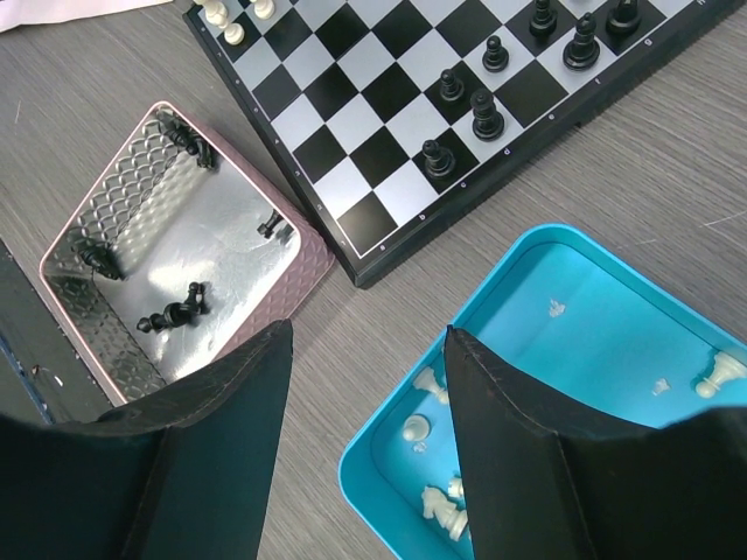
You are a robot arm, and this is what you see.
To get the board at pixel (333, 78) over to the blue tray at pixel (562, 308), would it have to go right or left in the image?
right
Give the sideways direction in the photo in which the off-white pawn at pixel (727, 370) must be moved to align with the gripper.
left
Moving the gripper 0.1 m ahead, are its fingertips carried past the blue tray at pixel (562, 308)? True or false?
true
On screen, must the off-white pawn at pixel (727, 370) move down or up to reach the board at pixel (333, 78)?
up
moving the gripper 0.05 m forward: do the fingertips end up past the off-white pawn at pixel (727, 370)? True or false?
true
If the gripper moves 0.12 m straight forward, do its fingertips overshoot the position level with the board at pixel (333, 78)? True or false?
false
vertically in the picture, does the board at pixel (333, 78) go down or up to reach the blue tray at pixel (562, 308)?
down
